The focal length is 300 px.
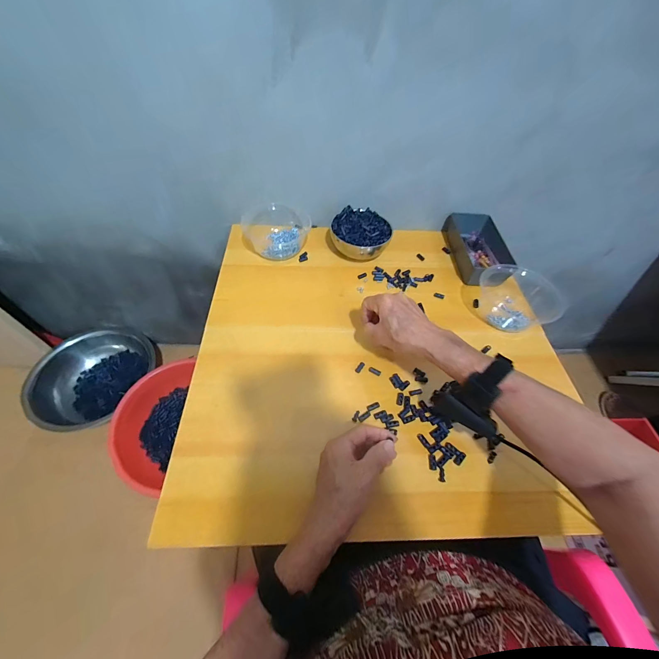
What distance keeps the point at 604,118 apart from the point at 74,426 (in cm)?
142.0

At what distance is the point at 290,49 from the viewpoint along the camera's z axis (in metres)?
0.448

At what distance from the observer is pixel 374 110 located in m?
0.519

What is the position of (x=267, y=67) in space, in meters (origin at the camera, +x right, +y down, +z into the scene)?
(-0.096, -0.402, 0.467)

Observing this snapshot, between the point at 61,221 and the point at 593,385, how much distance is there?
1686mm

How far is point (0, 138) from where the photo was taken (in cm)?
54.9

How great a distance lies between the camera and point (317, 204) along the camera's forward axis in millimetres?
648

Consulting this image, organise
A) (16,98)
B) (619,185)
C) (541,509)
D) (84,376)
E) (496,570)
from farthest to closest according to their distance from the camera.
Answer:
(84,376), (619,185), (16,98), (541,509), (496,570)

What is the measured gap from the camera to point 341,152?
566 mm

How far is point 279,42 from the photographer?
0.442 metres

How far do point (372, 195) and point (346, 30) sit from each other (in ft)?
0.836

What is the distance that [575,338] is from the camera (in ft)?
3.510

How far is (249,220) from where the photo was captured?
67.7 cm

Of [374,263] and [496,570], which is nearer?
[496,570]

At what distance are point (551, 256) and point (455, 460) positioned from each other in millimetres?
749

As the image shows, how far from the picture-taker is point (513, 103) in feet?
1.799

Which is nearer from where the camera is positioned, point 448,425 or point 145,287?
point 448,425

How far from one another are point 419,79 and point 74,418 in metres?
1.170

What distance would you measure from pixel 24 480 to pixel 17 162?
0.872 metres

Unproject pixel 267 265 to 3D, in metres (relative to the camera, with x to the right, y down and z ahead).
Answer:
(-0.123, -0.126, 0.604)

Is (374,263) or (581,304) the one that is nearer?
(374,263)

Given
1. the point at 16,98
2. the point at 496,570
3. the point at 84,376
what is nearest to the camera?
the point at 496,570

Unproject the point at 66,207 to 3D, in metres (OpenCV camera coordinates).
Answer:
(-0.571, -0.264, 0.657)
